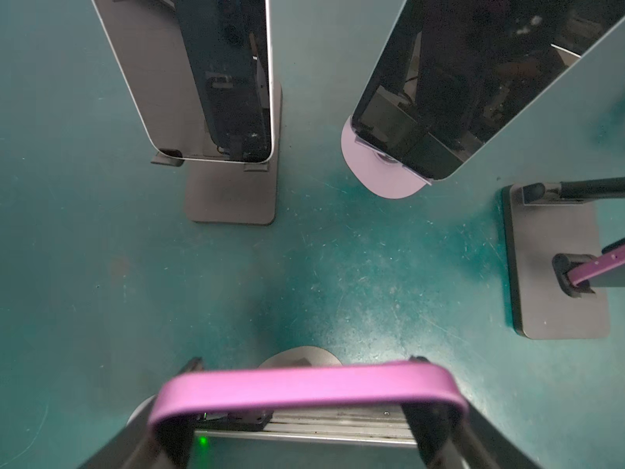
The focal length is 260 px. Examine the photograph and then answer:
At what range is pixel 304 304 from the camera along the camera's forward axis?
0.208 metres

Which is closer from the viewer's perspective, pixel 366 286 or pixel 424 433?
pixel 424 433

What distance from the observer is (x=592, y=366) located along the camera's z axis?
216 mm

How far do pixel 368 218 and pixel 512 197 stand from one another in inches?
4.65

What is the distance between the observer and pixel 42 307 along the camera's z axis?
7.78 inches

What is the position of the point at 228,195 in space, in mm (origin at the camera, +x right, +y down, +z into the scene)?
(-67, -29, 206)

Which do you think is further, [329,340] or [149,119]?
[329,340]

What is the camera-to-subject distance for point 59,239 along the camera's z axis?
0.202 meters

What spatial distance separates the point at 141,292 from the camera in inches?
7.96

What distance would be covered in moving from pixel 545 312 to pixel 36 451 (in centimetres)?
39.0

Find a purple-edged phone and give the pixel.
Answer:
[309,388]

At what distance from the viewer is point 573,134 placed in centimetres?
23.2

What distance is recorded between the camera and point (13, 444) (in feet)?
0.621

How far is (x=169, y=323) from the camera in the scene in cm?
20.2

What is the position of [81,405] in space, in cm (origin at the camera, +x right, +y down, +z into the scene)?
(-17.1, 11.8, 19.4)

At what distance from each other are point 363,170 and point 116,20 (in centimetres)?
17.1

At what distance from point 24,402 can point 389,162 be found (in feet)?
1.070

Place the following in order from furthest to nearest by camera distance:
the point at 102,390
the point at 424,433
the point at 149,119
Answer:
the point at 102,390 → the point at 149,119 → the point at 424,433
